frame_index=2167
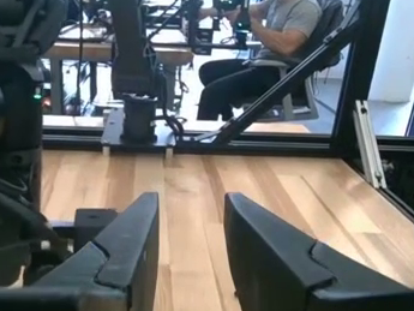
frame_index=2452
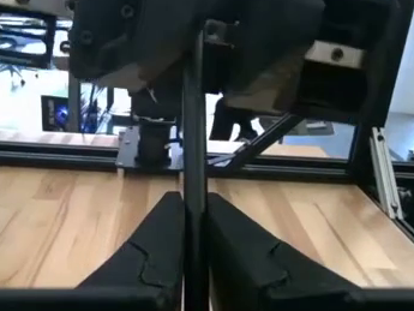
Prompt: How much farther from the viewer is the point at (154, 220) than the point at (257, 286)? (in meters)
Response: 0.022

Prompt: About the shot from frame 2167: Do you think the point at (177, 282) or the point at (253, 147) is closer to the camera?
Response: point at (177, 282)

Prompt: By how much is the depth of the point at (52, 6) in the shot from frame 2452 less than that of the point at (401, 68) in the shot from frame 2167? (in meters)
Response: 3.276

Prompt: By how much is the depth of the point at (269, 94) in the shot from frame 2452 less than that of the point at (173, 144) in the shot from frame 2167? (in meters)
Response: 0.469

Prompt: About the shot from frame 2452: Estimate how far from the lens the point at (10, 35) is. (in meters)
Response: 0.152

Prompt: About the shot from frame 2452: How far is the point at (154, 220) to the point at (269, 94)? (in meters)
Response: 0.112

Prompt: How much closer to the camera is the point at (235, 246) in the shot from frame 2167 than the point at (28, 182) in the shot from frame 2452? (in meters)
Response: 0.498

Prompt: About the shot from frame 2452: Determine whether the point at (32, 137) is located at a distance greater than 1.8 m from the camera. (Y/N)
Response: N

